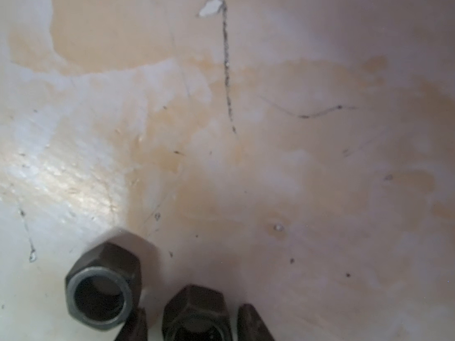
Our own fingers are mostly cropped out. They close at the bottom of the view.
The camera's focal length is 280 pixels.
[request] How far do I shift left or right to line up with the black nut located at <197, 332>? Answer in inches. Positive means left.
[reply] -0.1
